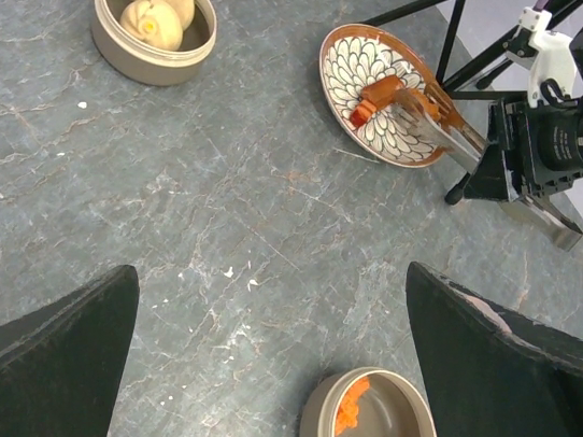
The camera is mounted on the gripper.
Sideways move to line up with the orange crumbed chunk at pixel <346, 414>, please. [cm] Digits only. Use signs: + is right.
6.2
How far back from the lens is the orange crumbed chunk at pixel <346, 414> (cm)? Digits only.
39.4
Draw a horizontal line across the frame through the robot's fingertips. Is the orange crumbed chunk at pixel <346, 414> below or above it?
below
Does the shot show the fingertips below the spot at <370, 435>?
no
